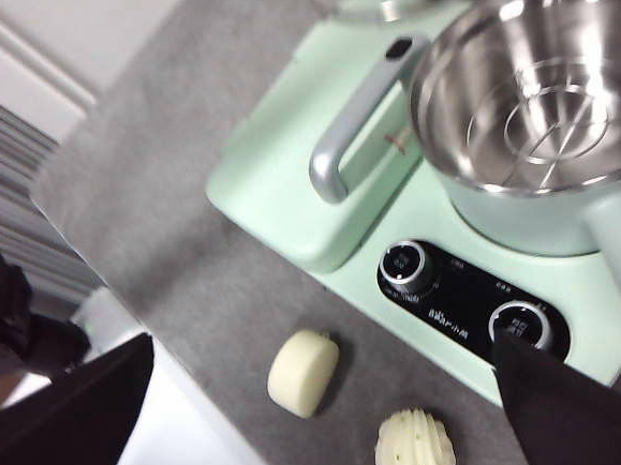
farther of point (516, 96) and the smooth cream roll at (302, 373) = smooth cream roll at (302, 373)
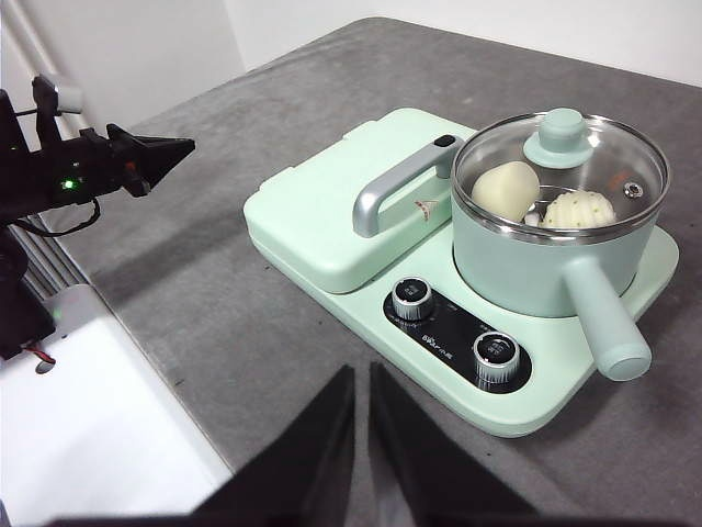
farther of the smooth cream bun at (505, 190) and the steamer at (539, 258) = smooth cream bun
